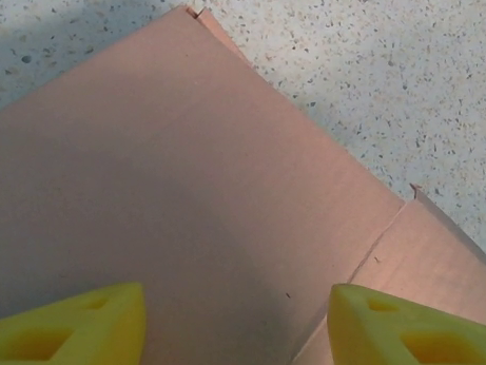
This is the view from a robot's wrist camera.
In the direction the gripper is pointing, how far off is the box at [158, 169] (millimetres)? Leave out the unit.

31

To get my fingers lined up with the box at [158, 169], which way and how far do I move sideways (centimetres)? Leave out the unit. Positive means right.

-2.1

